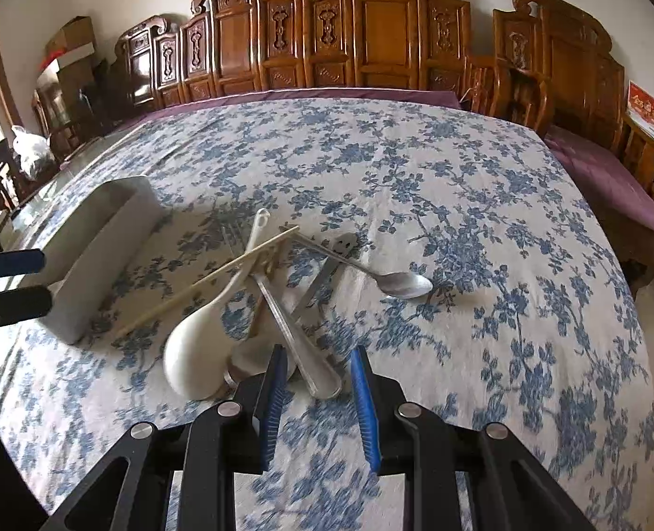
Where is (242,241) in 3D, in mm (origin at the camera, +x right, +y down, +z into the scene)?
(-80, -23, 268)

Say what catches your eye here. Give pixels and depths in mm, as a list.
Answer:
- tray (99, 249): 220 mm
- metal utensil (316, 376): 173 mm
- blue-flowered cloth (462, 211): 276 mm
- ladle spoon (198, 343): 170 mm

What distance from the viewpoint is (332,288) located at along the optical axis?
0.223m

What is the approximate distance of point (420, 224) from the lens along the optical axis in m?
0.266

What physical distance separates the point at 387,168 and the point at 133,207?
299 millimetres

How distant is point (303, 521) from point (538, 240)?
0.317 meters

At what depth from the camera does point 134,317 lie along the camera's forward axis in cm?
21.5

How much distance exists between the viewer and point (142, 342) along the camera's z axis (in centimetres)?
19.8

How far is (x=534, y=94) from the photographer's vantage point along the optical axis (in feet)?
1.758

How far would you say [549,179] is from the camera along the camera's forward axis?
1.079 feet

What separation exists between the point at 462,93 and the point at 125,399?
4.295 ft

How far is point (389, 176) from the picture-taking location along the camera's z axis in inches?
12.87

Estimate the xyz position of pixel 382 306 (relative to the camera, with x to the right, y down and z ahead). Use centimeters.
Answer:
(4.1, 3.0, 20.8)

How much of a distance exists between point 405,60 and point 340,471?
50.70 inches

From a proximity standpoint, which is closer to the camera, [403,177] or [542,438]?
[542,438]

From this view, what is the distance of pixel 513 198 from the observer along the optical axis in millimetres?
292

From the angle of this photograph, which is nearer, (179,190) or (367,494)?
(367,494)

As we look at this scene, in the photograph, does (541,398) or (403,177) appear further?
(403,177)
